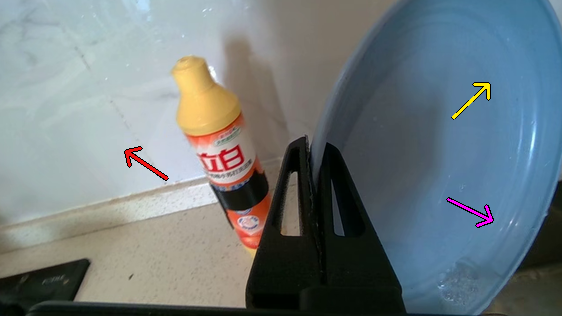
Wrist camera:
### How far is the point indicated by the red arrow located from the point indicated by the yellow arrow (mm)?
Roughly 414 mm

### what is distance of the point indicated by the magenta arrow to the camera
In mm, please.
Roughly 208 mm

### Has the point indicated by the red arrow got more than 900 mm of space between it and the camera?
No

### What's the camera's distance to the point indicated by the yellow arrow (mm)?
Roughly 182 mm

